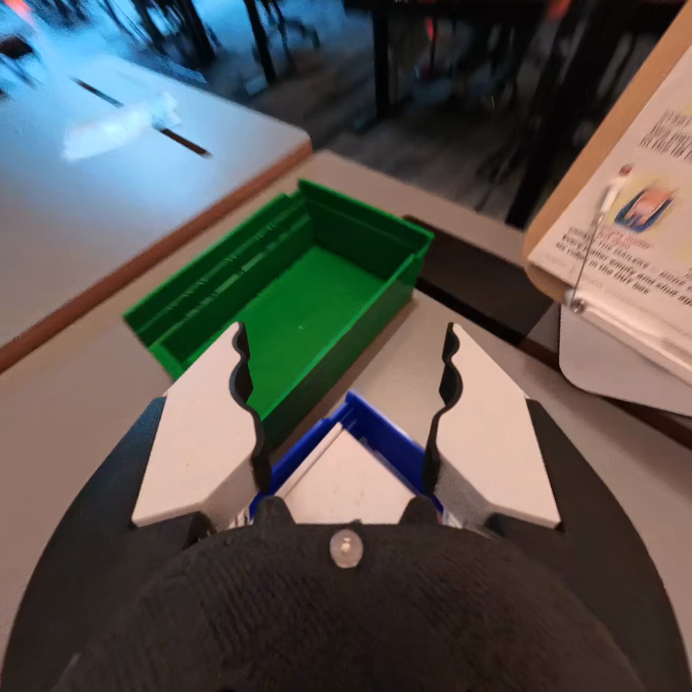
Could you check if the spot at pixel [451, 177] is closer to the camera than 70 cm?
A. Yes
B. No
B
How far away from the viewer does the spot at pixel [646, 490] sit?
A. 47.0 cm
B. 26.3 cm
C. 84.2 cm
B
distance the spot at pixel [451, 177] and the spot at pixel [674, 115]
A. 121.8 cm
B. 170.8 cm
B
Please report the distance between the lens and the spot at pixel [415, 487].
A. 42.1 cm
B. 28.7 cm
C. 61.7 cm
B
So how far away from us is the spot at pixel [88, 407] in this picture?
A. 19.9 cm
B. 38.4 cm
B
